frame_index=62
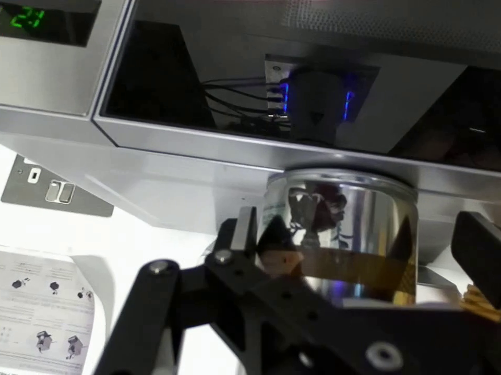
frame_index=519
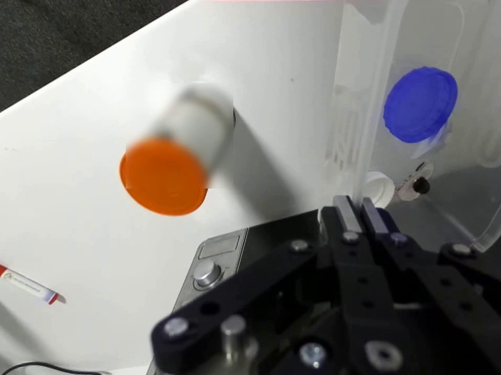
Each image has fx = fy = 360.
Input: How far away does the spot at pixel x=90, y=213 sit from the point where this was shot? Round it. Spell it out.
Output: Fifty-four centimetres
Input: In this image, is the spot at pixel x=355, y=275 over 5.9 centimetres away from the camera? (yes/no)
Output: Yes
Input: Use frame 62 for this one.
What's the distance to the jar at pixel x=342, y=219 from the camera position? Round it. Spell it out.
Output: Fourteen centimetres
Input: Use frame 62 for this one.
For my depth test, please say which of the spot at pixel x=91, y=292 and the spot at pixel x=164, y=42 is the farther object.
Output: The spot at pixel x=91, y=292
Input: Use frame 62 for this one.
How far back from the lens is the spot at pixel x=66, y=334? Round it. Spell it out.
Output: Forty-two centimetres
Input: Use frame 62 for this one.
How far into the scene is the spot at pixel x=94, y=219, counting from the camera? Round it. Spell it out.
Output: Forty-six centimetres
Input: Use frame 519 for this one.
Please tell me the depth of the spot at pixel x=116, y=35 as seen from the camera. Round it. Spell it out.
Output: One hundred twenty-nine centimetres
